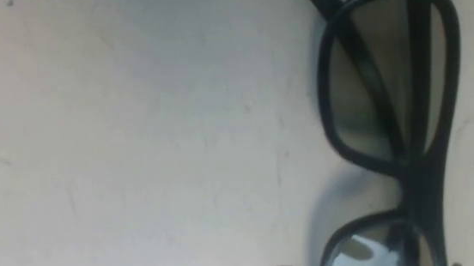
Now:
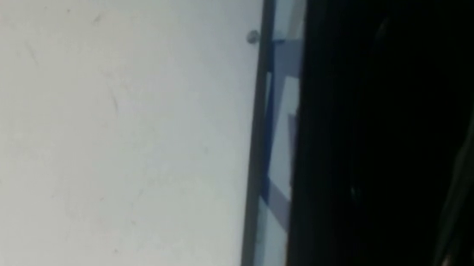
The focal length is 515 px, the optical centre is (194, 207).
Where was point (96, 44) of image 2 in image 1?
out of view
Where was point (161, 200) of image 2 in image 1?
out of view
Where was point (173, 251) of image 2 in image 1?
out of view
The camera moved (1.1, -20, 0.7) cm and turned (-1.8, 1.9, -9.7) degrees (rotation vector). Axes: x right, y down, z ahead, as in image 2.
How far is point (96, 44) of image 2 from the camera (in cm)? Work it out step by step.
In image 1: out of view, so can't triangulate
Depth ≈ 13.0 cm
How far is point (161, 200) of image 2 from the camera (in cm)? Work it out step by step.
In image 1: out of view, so can't triangulate
Depth ≈ 14.2 cm
